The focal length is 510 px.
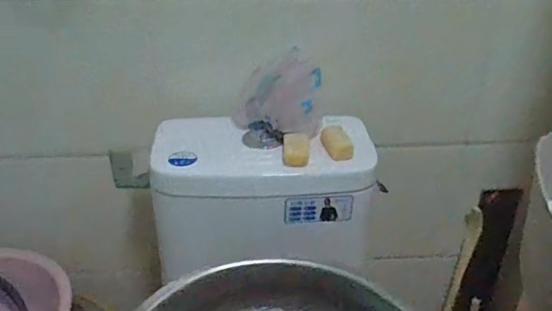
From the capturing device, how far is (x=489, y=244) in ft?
3.89

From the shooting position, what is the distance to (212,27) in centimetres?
110.7

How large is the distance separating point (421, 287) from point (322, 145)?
2.155 feet

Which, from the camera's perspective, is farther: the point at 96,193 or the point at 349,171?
the point at 96,193

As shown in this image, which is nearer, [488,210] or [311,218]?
[311,218]

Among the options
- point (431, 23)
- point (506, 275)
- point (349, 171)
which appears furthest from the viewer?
point (506, 275)

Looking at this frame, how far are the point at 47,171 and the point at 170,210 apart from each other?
1.423 ft

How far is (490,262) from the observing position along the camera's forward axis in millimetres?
1212

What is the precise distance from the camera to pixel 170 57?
3.621 feet

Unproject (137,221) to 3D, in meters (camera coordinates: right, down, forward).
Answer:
(-0.331, 0.158, 1.229)

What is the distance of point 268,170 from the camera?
0.81 meters

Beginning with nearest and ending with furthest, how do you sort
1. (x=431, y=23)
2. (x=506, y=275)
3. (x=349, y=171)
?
(x=349, y=171) < (x=431, y=23) < (x=506, y=275)

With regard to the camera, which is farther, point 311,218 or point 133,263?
point 133,263

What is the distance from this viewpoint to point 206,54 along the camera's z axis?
111.7cm

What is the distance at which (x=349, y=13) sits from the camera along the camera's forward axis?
1.17 m

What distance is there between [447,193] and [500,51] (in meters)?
0.35

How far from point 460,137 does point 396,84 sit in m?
0.18

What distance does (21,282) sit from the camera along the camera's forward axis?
2.989 ft

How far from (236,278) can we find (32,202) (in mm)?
600

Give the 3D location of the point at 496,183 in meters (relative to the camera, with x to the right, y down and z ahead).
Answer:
(0.477, 0.062, 1.112)

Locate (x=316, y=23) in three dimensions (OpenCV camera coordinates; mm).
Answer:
(94, -306, 1191)

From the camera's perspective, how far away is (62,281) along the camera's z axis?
88.9 cm

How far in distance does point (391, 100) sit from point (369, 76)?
7.7 centimetres
